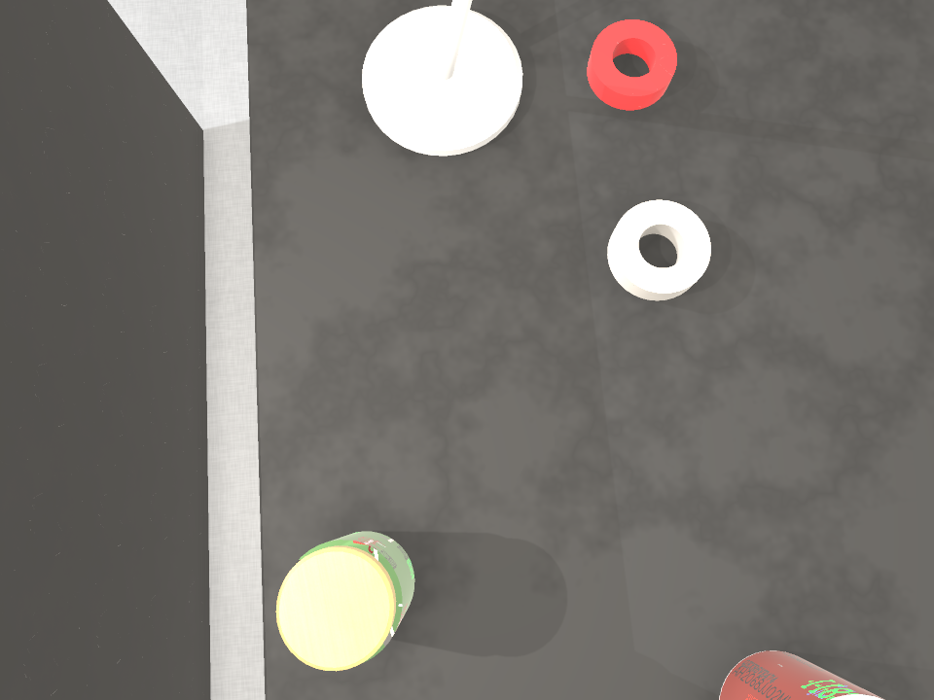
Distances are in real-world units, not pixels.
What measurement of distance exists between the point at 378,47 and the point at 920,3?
0.420 metres

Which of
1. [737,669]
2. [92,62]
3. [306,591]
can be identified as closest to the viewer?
[306,591]

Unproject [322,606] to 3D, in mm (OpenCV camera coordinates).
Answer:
(-73, 129, 359)

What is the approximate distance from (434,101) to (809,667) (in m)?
0.439

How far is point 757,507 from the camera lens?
1.567ft

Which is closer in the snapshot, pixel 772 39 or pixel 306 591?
pixel 306 591

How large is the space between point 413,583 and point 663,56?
410 mm

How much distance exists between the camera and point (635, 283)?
489mm

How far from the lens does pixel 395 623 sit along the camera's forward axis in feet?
1.228

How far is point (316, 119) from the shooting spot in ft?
1.755

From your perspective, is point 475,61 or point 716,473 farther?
point 475,61

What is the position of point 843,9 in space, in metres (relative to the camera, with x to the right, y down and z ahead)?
(0.291, -0.264, 0.551)

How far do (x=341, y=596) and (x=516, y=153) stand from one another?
0.334m

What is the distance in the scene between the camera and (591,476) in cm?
48.2

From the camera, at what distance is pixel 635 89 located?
1.698ft

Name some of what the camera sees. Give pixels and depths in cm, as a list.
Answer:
- jar (344,600): 35.9 cm

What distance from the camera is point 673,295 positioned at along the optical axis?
496mm

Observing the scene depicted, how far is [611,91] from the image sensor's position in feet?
1.706
